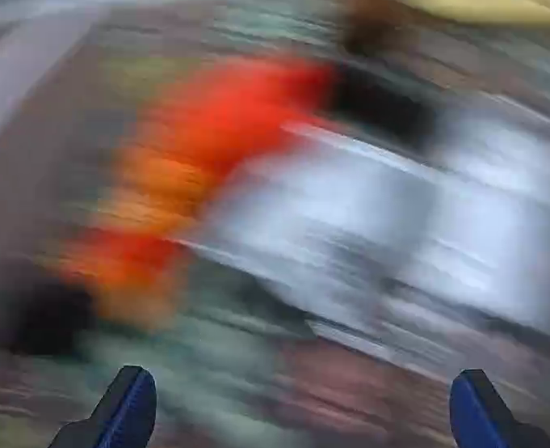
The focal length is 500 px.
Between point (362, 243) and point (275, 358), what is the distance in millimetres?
72

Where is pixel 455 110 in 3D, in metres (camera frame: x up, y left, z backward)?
(0.077, -0.120, -0.313)

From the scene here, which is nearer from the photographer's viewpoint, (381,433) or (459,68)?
(381,433)

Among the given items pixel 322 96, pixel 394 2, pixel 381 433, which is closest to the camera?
pixel 381 433

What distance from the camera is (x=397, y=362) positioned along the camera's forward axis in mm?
212

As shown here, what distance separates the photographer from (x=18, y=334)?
249 mm

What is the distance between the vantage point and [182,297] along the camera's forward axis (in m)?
0.252

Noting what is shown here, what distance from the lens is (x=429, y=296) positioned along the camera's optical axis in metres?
0.226

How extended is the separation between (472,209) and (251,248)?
119 millimetres

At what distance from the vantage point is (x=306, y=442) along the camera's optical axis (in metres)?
0.193

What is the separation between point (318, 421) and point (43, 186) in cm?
25.7

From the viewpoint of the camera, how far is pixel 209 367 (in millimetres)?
224

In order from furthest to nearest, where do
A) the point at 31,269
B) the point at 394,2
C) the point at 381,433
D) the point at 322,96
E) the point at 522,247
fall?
the point at 394,2 > the point at 322,96 > the point at 31,269 > the point at 522,247 > the point at 381,433

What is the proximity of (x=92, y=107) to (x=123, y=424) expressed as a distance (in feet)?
1.189

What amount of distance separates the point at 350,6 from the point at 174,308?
10.15 inches

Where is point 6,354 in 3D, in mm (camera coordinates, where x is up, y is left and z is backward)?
(-70, 149, -240)

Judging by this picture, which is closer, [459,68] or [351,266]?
[351,266]

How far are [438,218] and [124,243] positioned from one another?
165mm

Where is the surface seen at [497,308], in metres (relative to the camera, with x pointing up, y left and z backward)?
(-0.039, -0.103, -0.214)

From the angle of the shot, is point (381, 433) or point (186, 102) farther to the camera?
point (186, 102)

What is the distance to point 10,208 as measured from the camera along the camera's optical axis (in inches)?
11.84

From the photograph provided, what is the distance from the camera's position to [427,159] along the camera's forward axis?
0.285 meters

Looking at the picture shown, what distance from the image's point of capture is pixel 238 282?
255mm
